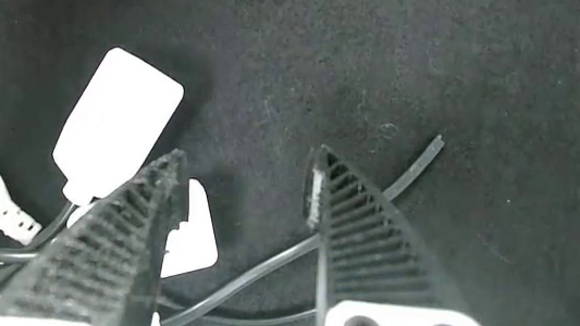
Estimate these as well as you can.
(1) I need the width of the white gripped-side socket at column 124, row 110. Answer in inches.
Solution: 1.3 inches or so.
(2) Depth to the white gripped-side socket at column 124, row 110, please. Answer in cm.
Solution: Its depth is about 17.6 centimetres.
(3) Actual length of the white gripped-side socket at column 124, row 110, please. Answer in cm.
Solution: 5.6 centimetres end to end.
